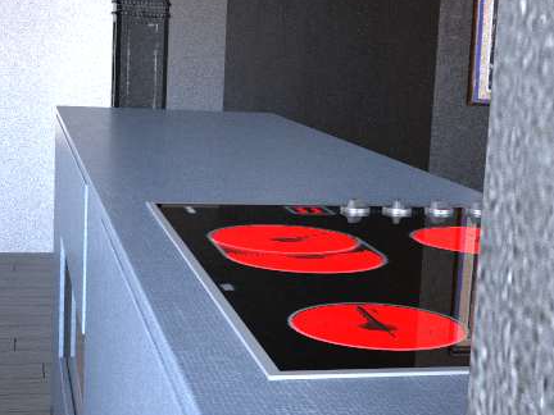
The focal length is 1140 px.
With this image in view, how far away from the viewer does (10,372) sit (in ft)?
11.5

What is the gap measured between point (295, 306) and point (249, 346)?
135mm

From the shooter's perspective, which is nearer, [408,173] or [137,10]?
[408,173]

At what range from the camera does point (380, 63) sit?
6453mm

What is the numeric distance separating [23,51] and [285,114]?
3.76 meters

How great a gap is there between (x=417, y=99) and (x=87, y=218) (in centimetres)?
419

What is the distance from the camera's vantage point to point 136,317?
1.06m

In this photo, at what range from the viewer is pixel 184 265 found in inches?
44.9

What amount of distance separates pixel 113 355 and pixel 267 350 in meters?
0.49

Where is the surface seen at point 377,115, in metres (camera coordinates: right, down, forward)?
(0.58, -0.52, 6.48)

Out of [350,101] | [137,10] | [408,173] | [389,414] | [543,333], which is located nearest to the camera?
[543,333]

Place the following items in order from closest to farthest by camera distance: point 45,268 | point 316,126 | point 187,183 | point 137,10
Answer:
1. point 187,183
2. point 137,10
3. point 45,268
4. point 316,126

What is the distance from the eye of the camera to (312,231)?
135 centimetres

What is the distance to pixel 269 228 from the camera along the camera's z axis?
4.45ft

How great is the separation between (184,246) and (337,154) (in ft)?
3.49

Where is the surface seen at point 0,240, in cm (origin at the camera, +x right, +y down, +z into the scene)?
(-126, 15, 526)

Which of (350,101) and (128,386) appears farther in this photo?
(350,101)

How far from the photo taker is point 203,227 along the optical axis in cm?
134

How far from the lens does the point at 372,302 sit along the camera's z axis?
1.00 metres

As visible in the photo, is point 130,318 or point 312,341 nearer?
point 312,341

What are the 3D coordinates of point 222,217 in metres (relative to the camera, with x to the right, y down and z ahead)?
(-0.07, 0.01, 1.42)

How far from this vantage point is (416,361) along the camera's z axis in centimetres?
83

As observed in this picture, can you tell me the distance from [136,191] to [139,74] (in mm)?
1782
